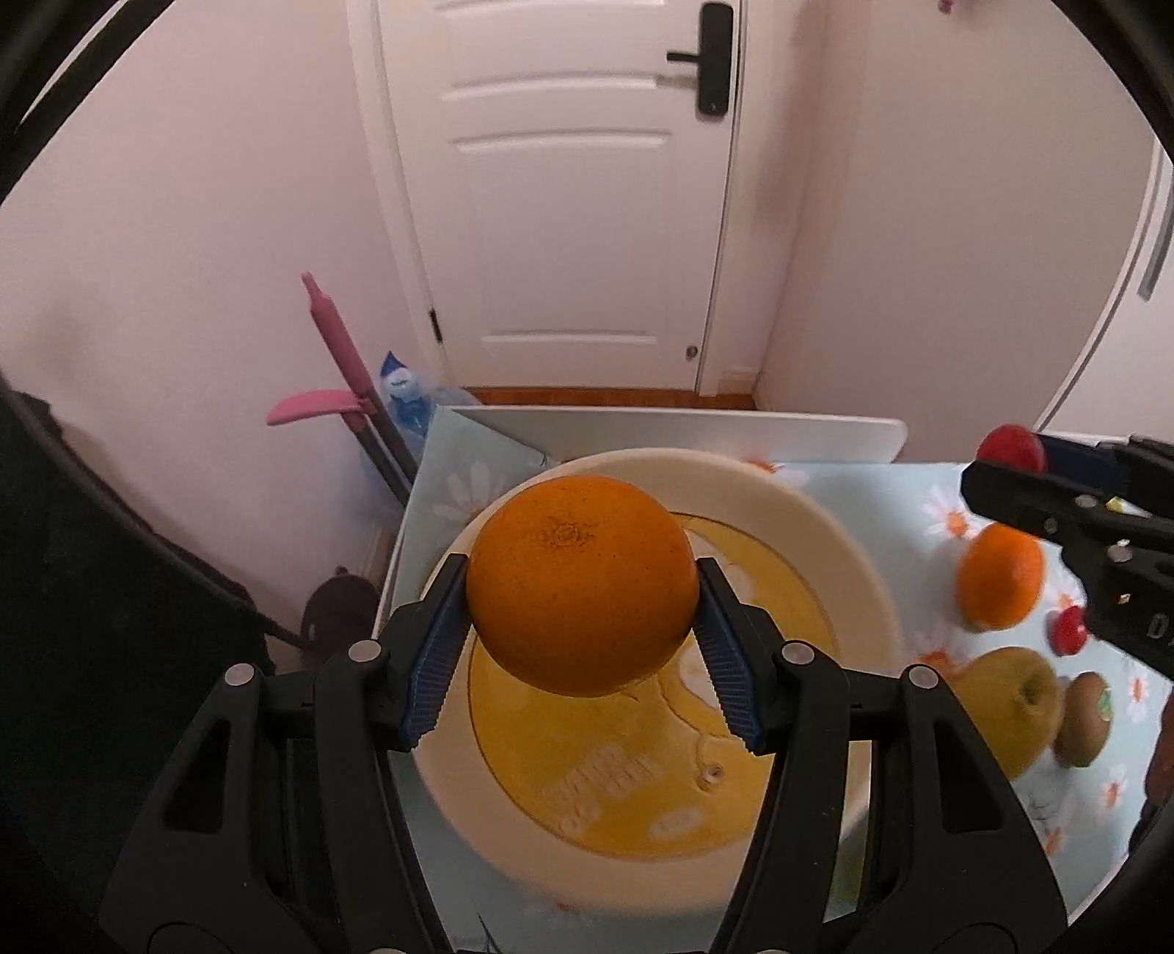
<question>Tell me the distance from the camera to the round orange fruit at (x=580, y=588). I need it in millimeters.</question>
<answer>About 92 millimeters</answer>
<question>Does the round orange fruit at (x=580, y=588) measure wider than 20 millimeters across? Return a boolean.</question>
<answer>True</answer>
